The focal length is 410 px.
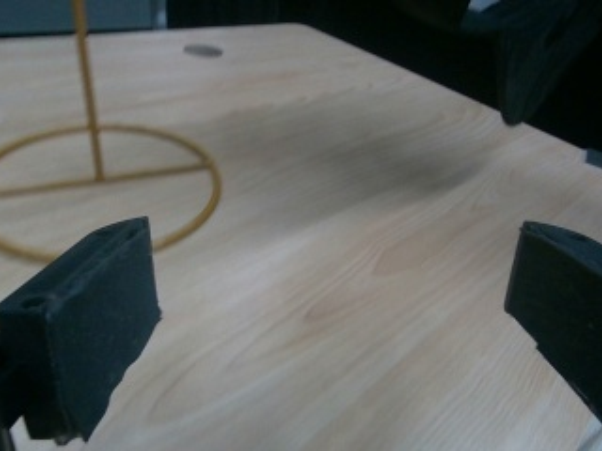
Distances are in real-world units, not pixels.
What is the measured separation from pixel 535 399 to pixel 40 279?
0.223 meters

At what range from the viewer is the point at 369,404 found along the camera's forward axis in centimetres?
18.6

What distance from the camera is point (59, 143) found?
30.6cm

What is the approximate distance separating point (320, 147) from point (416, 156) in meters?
0.093

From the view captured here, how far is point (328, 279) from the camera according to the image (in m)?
0.244

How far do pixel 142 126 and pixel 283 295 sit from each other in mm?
207

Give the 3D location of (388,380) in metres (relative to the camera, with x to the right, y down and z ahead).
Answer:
(0.042, 0.075, 0.197)

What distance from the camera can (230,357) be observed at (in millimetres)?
192

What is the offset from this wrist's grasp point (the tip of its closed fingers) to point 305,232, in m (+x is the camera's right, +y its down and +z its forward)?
(-0.005, -0.003, 0.160)

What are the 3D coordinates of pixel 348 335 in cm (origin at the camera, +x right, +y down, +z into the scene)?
(2.5, 5.8, 21.4)

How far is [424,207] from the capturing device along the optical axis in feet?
1.054

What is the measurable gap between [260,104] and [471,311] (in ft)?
0.956

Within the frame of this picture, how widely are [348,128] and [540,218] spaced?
7.52 inches

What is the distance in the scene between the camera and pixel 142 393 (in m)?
0.172

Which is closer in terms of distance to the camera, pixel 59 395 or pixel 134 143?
pixel 59 395

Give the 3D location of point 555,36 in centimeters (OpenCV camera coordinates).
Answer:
(15.1, -11.2, 24.4)

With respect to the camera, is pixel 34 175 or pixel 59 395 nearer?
pixel 59 395

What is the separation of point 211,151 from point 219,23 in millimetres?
2315

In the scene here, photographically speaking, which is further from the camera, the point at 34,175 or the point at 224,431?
the point at 34,175

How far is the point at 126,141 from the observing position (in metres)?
0.325

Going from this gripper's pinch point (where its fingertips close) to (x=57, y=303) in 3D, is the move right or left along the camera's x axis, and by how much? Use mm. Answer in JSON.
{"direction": "left", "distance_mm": 44}

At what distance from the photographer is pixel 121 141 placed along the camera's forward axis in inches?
12.74

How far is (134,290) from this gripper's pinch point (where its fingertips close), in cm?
5.2

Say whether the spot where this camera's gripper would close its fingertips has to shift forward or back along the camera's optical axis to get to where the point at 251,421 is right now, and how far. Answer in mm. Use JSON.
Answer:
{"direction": "forward", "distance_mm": 57}

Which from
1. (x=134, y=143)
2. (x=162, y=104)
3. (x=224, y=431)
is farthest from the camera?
(x=162, y=104)

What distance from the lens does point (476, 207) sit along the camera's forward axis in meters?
0.334

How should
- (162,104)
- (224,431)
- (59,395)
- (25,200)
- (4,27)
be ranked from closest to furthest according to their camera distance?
(59,395), (224,431), (25,200), (162,104), (4,27)
